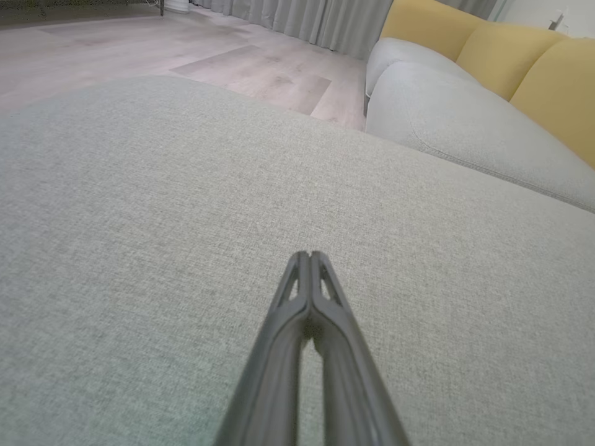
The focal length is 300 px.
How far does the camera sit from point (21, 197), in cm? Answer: 18.0 centimeters.
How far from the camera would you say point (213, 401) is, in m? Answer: 0.124 meters.
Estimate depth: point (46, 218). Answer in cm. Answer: 17.2 centimeters.
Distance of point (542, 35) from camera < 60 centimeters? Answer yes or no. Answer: No.
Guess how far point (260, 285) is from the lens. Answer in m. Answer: 0.167 meters.
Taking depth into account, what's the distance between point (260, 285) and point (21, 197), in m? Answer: 0.153 meters.
